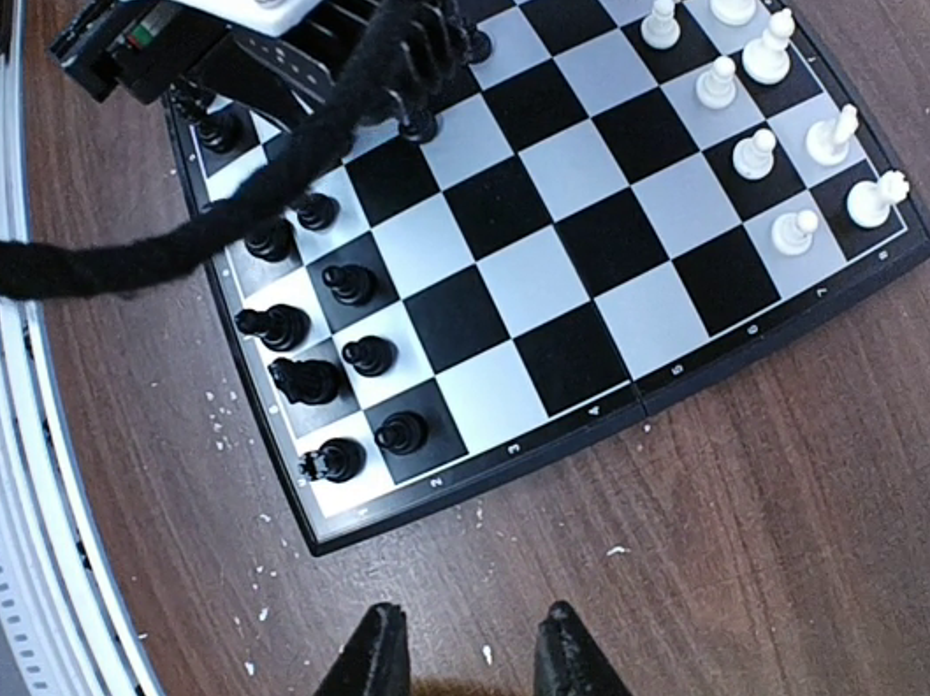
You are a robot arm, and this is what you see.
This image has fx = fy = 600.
**Question:** In the end effector frame, what up/down move lines me up with the board at x=575, y=261?
**Answer:** In the wrist view, the vertical jog that puts the tool tip in line with the board at x=575, y=261 is 1.7 cm up.

**Question:** Relative to the hand, does the black pawn at x=403, y=435 fall on the left or right?
**Answer:** From the hand's current position, the black pawn at x=403, y=435 is to the left.

**Question:** Lateral shift needed to align the end effector with the board at x=575, y=261?
**Answer:** Compared with the fingertips, the board at x=575, y=261 sits off to the side by 4.0 cm right.

